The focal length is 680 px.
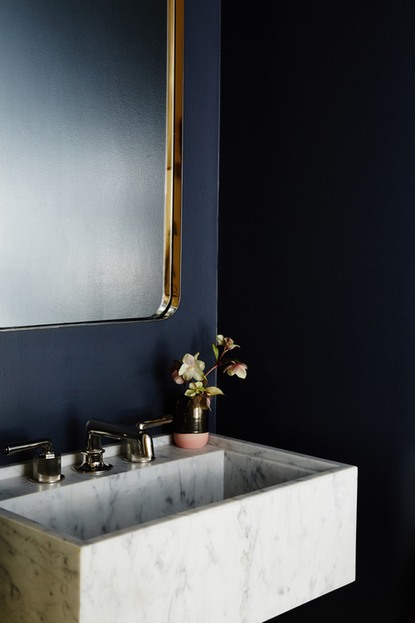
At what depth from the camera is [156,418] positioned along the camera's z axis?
4.87ft

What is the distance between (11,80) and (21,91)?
3cm

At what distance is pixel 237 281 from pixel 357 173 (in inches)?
17.1

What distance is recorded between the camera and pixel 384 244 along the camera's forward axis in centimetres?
147

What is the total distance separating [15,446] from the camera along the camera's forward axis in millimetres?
1274

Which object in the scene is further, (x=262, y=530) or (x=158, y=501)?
(x=158, y=501)

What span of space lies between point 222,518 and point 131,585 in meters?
0.20

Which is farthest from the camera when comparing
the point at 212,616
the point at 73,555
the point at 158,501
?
the point at 158,501

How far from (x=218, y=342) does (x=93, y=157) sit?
0.53m

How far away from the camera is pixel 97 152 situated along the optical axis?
1.51 metres

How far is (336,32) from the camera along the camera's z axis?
1.55 m

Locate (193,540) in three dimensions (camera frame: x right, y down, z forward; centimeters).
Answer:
(-2, 37, 111)

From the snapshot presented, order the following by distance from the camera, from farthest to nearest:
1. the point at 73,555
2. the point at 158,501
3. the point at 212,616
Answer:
the point at 158,501 → the point at 212,616 → the point at 73,555

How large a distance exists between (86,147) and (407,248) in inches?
28.4

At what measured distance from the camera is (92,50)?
1492mm

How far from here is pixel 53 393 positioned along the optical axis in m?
1.46

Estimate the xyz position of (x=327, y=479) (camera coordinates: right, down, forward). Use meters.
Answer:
(0.24, 0.33, 1.34)

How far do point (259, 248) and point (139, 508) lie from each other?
70 centimetres

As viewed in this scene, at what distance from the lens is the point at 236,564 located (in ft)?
3.87

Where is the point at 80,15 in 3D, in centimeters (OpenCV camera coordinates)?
(-27, -63, 146)

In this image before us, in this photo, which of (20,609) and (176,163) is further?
(176,163)

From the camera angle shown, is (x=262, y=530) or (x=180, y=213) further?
(x=180, y=213)

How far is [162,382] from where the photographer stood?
1.69 meters
